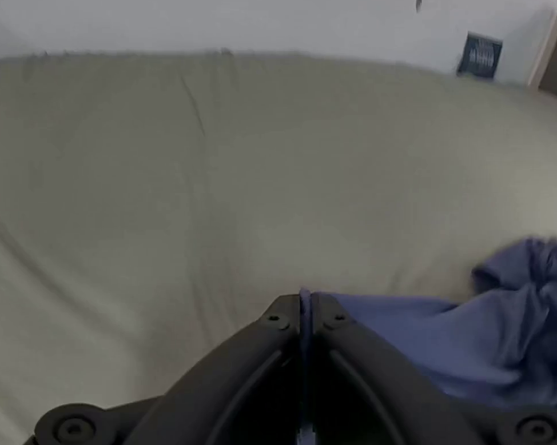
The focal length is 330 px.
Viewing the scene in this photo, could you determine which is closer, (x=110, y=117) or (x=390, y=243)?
(x=390, y=243)

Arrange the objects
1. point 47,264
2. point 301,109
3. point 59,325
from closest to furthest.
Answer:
point 59,325, point 47,264, point 301,109

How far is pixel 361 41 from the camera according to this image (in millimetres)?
812

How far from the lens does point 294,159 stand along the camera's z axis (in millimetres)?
451

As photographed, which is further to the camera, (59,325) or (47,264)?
(47,264)

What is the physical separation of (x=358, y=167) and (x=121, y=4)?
0.746 m

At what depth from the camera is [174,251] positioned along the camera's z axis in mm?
327

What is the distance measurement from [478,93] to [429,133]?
0.374m

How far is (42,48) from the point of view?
69.4cm

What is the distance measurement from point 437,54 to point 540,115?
15.26 inches

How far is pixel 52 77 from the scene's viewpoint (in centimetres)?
56.1

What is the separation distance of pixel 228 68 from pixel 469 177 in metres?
0.537

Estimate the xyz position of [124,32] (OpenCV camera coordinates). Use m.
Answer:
(-0.431, -0.490, 0.713)

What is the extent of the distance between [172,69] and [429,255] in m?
0.608

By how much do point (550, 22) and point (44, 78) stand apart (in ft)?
5.244

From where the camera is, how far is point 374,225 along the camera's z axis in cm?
37.8

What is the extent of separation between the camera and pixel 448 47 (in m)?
0.842

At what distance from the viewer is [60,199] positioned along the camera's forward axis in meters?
0.347

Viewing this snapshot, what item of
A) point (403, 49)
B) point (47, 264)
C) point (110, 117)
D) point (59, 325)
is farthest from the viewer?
point (403, 49)

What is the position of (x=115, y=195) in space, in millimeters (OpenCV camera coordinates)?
(-198, -26, 366)

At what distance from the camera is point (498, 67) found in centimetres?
90.1

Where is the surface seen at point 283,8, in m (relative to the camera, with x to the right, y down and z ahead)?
(0.007, -0.556, 0.720)

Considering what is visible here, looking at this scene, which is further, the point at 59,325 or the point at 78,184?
the point at 78,184
